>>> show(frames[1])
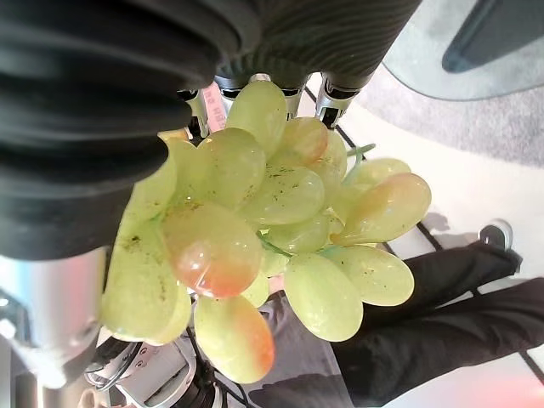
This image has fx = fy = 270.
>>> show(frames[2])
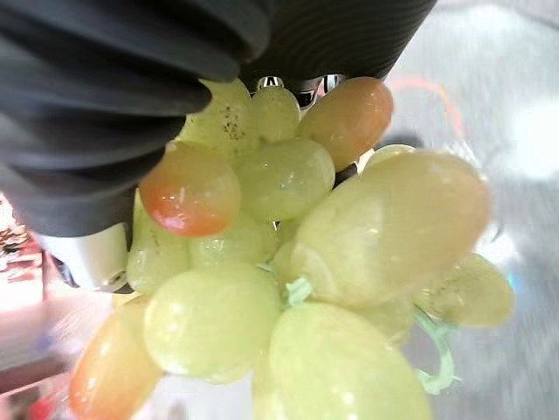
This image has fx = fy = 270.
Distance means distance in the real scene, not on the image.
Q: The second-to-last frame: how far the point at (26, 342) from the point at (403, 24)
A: Around 12.6 cm.
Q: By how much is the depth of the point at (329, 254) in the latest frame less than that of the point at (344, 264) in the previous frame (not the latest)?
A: 4.0 cm.
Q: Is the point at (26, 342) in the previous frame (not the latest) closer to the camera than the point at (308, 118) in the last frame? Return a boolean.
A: True
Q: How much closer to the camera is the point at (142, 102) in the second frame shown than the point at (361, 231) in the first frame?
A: 6.2 cm.
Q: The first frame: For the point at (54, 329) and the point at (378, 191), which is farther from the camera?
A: The point at (378, 191).
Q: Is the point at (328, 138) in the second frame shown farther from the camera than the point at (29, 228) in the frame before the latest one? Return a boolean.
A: True
